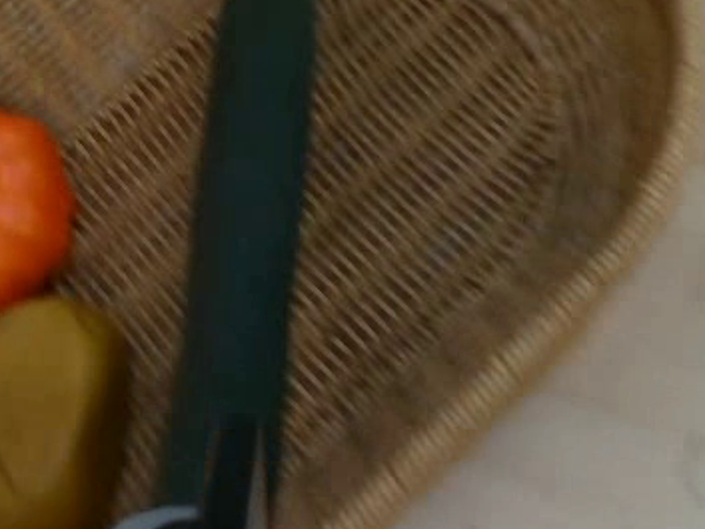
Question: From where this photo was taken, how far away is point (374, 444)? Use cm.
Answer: 40.7 centimeters

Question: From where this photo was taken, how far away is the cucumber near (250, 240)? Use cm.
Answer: 39.4 centimeters

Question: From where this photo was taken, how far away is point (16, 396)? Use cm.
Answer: 38.8 centimeters

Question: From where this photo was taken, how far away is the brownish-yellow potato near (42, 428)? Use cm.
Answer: 38.4 centimeters

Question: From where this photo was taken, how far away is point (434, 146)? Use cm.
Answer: 45.1 centimeters

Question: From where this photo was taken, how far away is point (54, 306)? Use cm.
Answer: 40.5 centimeters

